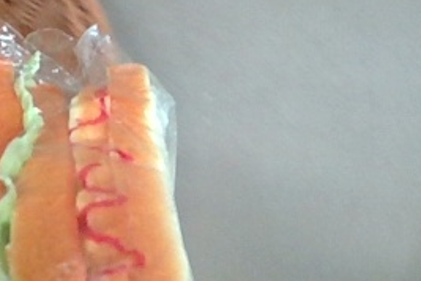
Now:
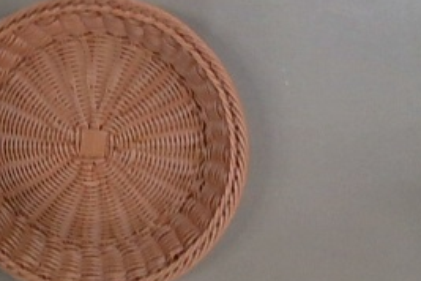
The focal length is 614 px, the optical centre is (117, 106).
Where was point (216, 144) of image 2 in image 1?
hidden
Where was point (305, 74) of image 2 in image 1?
[235, 113]
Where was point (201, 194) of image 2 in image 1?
hidden
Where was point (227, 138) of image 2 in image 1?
hidden
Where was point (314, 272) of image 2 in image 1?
out of view
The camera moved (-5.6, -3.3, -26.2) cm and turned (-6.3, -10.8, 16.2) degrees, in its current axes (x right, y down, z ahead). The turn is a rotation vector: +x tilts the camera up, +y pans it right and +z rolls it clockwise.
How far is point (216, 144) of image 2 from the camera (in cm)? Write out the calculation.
Match in image 1: hidden, so can't triangulate
Depth by eye ≈ 58.4 cm
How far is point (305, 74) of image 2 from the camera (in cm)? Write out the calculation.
Match in image 1: (235, 113)
Lens distortion: small
Without the rotation = (235, 113) rotated by (6.3, 10.8, -16.2) degrees = (348, -8)
Disparity in y = -8 - 74 = -82 px
Pixels from centre = -8 - 106 = -114 px
Depth = (focal length · move down - pixels from centre · move ahead) / disparity = (614 · (-3.3) - (-114) · (-26.2)) / (-82) = (-2026.2 - 2986.8) / (-82) = -5013 / (-82) = 61.1 cm
